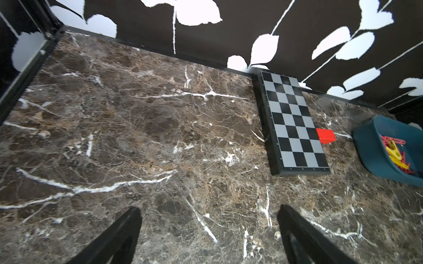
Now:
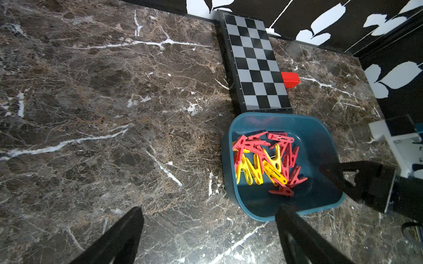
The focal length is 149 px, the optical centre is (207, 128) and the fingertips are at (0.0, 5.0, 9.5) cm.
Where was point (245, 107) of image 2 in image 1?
[282, 164]
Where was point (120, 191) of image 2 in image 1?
[160, 241]
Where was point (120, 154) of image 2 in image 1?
[163, 201]
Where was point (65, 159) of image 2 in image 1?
[117, 201]
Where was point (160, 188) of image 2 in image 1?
[196, 243]
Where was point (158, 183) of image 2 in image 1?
[194, 236]
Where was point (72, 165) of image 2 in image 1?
[121, 208]
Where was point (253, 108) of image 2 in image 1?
[290, 165]
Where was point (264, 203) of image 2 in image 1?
out of view
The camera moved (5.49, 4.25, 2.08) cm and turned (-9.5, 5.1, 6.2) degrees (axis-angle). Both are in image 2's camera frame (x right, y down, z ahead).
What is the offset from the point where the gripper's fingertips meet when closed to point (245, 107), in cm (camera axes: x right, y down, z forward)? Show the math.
In image 1: (282, 164)
Lens distortion: small, but non-square pixels can throw off triangulation
Estimated depth ≈ 31.7 cm
Right of the camera ≈ 8.1 cm
Down from the camera ≈ -4.1 cm
From the fingertips = (right, down, depth) - fingertips = (8.1, -4.1, 31.7) - (0.0, 5.0, 9.5) = (8.1, -9.1, 22.2) cm
Is that point where the fingertips would close? no
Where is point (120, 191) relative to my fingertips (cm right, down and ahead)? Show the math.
In image 1: (160, 241)
Lens distortion: small
With the camera's turn undone = (160, 241) rotated by (9.5, -5.1, -6.2) degrees = (161, 213)
Disparity in x = 161 - 120 = 41 px
Pixels from centre = 161 - 207 = -46 px
Depth = (focal length * move right - pixels from centre * move ahead) / disparity = (149 * 5.49 - (-46) * 2.08) / 41 = (818.01 - (-95.68)) / 41 = 913.69 / 41 = 22.3 cm
Right of the camera ≈ -13.0 cm
Down from the camera ≈ 9.0 cm
From the fingertips = (right, down, depth) - fingertips = (-13.0, 9.0, 22.3) - (0.0, 5.0, 9.5) = (-13.0, 4.0, 12.8) cm
Is that point where the fingertips would close? no
